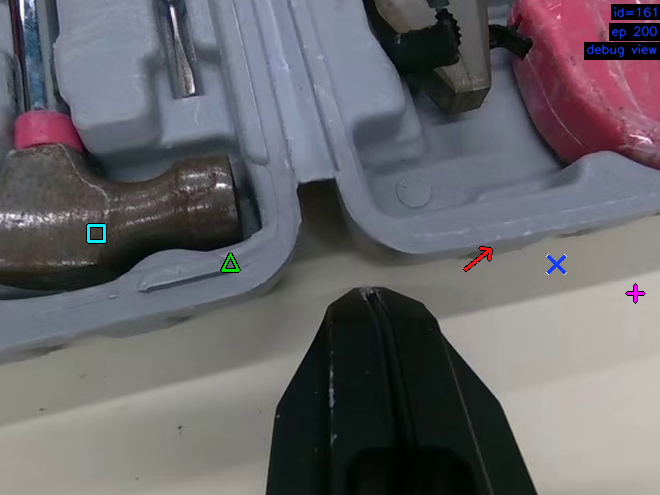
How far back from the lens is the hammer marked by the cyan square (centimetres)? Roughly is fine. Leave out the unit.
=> 9
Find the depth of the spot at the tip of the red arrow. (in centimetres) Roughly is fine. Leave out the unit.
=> 10
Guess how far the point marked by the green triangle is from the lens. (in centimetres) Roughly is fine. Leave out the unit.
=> 9
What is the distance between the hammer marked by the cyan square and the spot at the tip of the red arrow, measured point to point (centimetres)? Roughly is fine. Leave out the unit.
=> 8
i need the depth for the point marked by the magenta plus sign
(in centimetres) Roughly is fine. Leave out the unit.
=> 11
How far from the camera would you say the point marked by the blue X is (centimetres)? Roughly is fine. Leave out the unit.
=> 11
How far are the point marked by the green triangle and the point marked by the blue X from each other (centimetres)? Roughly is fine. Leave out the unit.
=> 7
